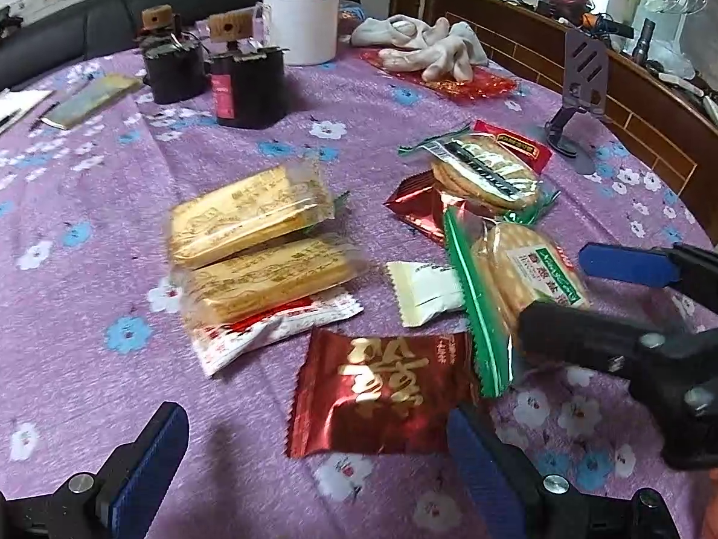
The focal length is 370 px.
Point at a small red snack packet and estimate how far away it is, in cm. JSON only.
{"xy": [368, 395], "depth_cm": 12.5}
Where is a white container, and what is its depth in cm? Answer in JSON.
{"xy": [301, 8], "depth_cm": 29.7}
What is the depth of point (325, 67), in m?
0.36
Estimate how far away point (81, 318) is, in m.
0.16
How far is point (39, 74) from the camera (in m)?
0.82
